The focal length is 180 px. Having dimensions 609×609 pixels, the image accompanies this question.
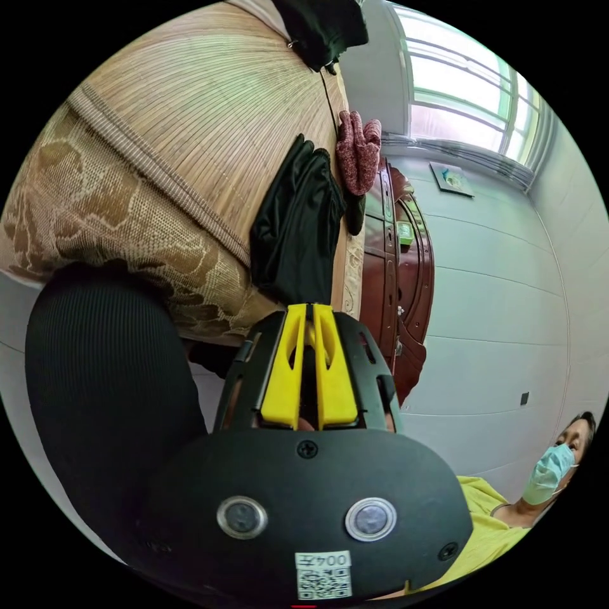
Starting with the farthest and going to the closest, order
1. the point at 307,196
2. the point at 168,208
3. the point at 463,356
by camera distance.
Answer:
the point at 463,356
the point at 307,196
the point at 168,208

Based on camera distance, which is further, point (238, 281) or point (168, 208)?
point (238, 281)

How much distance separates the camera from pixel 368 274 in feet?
4.76

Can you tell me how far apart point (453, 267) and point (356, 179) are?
1558 millimetres

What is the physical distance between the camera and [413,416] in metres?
1.51

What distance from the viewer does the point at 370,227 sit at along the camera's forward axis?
1.57m

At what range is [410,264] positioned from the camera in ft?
5.39

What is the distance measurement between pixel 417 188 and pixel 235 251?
113.89 inches

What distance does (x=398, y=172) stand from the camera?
2.03 m

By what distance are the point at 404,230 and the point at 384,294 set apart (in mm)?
881

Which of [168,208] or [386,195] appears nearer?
[168,208]

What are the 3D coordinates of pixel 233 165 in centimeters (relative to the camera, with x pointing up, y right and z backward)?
(18.7, -9.7, -17.4)

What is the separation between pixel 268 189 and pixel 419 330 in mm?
1731

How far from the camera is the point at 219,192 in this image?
166mm

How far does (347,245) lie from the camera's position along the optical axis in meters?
1.26

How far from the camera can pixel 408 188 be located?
6.308 feet

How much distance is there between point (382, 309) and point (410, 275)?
0.58 meters

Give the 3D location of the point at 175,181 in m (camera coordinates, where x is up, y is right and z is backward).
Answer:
(0.116, -0.120, -0.109)

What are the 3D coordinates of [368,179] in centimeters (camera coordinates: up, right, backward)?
(75.2, 34.6, -83.6)

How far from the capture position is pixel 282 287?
31.7cm

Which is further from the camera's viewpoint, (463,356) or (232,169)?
(463,356)

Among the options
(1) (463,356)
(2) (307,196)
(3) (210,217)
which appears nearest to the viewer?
(3) (210,217)

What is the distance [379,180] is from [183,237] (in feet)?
8.12
